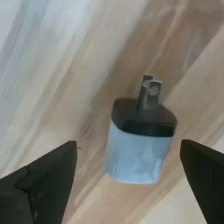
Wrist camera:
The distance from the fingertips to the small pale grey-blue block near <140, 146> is 1.5 cm.
